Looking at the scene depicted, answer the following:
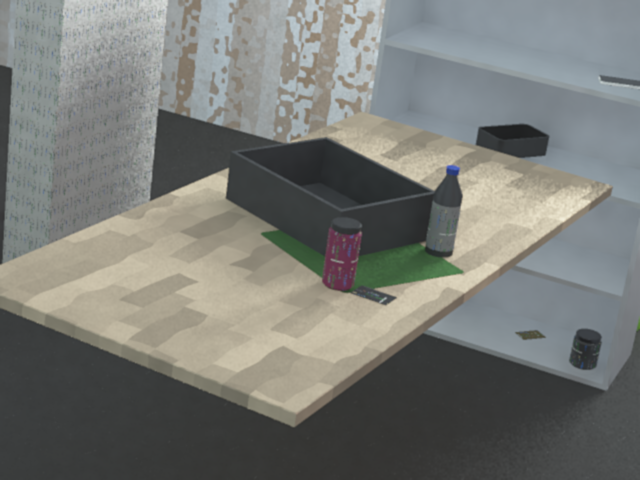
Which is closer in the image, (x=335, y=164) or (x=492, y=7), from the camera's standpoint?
(x=335, y=164)

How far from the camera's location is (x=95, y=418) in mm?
3964

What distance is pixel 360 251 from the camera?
3369 mm

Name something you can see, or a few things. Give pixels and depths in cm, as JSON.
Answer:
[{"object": "bottle", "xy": [445, 215], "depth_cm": 338.7}]

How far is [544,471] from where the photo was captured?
400.9cm

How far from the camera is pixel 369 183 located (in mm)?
3629

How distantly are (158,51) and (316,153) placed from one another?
1258 millimetres

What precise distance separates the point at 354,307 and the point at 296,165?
67.1 cm

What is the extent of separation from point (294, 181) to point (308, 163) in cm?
5.7

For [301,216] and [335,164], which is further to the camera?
[335,164]

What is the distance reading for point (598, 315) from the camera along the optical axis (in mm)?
4763

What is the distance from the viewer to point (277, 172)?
12.005 ft

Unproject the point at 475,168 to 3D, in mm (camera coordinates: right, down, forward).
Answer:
(417, -192, 4035)

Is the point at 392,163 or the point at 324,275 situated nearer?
the point at 324,275

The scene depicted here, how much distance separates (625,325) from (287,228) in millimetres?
1475

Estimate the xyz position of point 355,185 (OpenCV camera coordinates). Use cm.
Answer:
(8.7, -13.3, 366.9)

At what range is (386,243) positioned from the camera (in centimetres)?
341.7

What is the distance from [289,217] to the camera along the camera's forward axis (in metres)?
3.419
